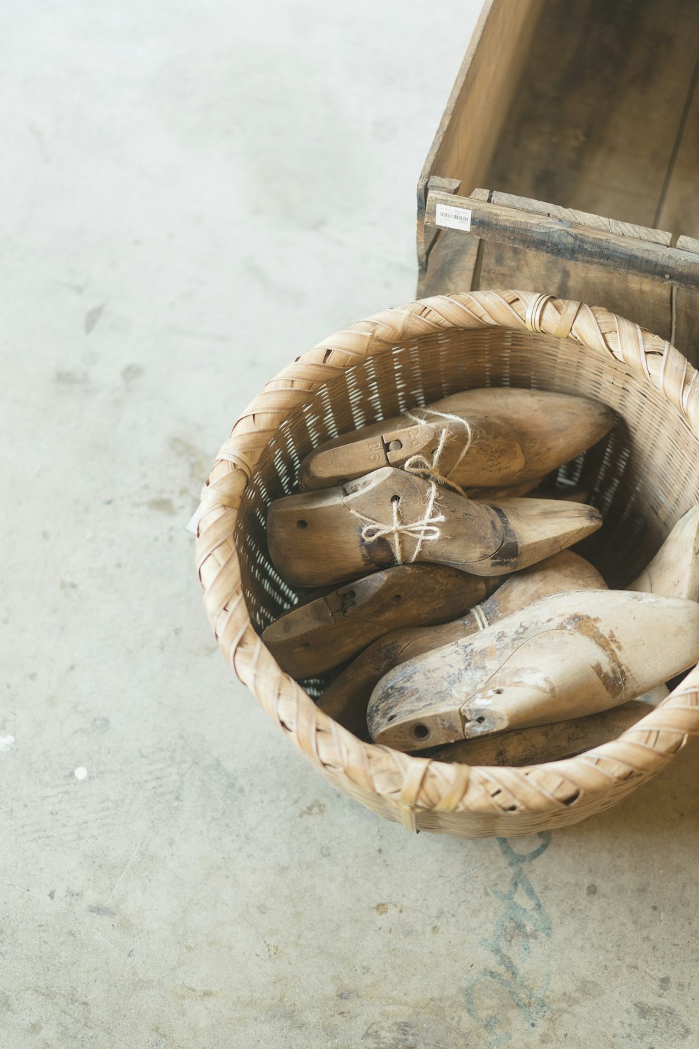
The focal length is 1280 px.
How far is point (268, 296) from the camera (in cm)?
133.4
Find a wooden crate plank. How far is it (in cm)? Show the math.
Location: (581, 273)
Opposite edges: (487, 243), (669, 298)
Apparent size = sqrt((669 - 487)**2 + (298 - 243)**2) = 190 px
Actual size ~ 15.0 cm
Distance = focal length * actual size / apparent size = 1280 * 15.0 / 190 = 101.1 cm
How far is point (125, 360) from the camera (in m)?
1.302
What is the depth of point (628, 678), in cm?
88.9
